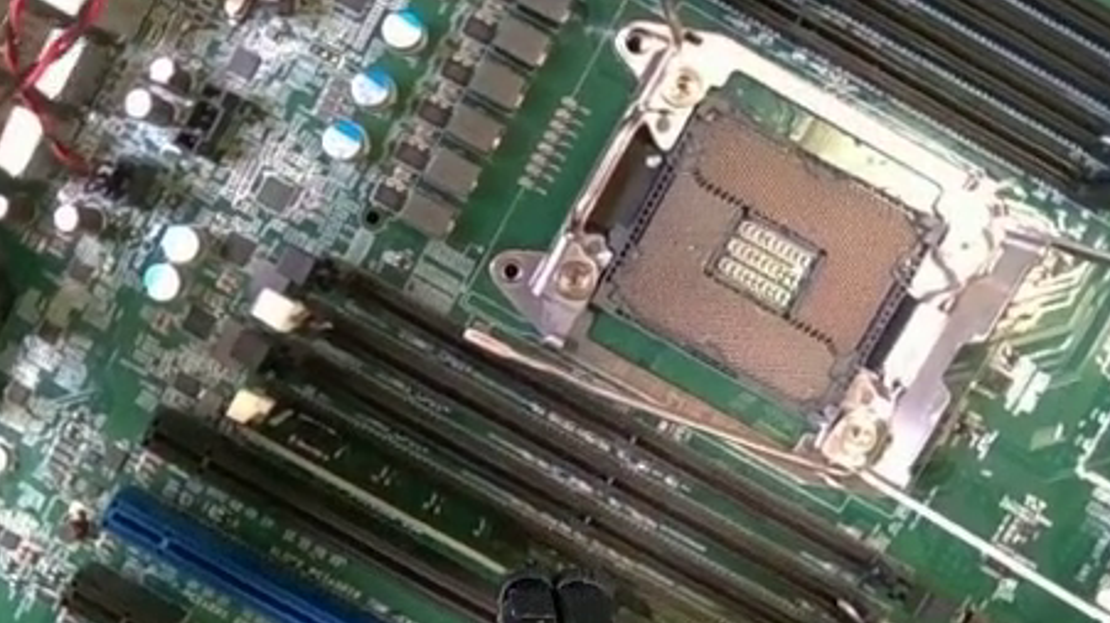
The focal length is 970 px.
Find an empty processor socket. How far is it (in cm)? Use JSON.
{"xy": [759, 249], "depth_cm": 21.0}
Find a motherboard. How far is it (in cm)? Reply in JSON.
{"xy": [431, 35], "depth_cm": 21.0}
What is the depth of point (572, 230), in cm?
20.8
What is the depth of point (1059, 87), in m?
0.204
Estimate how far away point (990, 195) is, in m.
0.205
